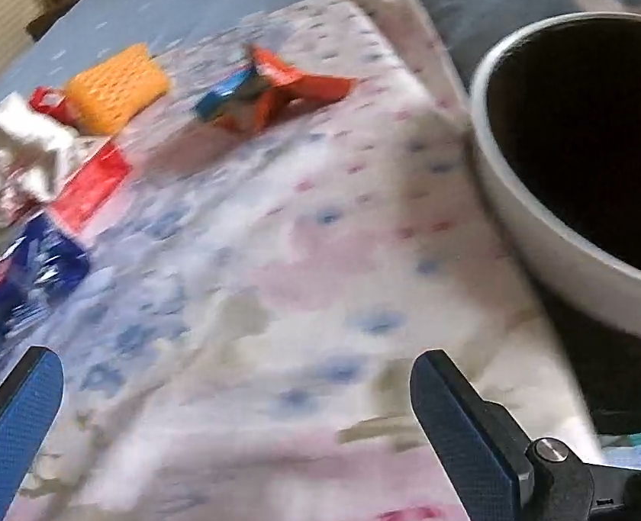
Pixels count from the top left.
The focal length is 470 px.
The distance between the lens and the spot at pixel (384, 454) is 139 mm.
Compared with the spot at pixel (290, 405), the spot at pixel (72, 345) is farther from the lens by 48 mm.
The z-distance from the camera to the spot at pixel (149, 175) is 287 mm.
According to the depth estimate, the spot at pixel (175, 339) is 193 mm from the camera.
